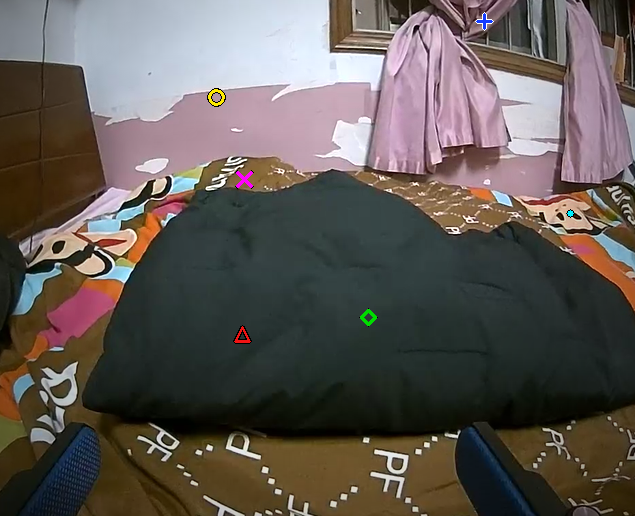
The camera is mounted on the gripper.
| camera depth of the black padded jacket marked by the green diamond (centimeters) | 27 |
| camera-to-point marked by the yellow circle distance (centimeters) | 135 |
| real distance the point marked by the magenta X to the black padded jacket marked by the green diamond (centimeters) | 88 |
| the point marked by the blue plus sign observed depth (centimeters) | 125 |
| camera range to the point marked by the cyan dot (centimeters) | 118 |
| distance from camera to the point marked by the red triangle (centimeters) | 25 |
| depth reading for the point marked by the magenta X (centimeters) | 108 |
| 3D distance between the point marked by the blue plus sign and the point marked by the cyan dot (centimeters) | 72 |
